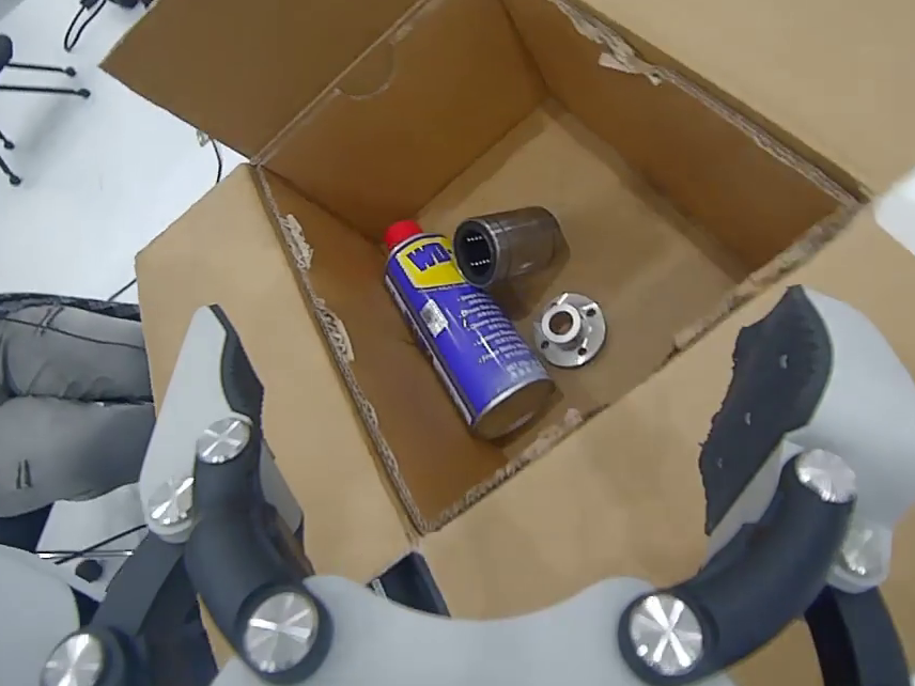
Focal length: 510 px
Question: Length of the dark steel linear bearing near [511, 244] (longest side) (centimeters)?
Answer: 8.6

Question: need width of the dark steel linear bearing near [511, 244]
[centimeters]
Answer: 4.8

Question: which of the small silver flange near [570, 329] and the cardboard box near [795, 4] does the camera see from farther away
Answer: small silver flange

